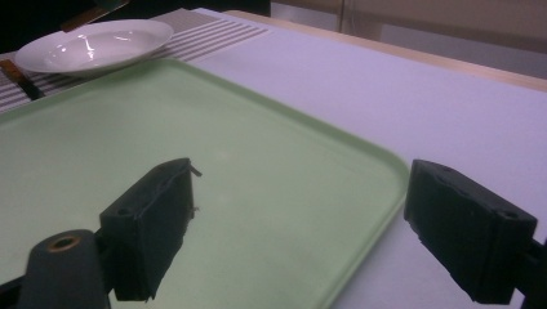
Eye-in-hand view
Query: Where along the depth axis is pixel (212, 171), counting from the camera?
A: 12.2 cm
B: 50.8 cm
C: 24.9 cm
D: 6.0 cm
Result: C
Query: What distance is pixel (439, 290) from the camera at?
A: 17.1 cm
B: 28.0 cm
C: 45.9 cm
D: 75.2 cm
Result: A
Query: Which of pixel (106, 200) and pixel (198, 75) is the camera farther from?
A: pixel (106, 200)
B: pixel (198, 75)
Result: B
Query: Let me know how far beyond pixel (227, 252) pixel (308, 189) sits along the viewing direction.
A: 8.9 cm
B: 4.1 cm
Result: B
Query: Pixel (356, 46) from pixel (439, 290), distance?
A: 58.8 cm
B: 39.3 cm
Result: B
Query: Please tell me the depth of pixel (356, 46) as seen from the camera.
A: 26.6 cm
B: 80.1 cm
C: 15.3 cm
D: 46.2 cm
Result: D
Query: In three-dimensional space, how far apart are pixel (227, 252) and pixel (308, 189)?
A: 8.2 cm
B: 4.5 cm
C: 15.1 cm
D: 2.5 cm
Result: A
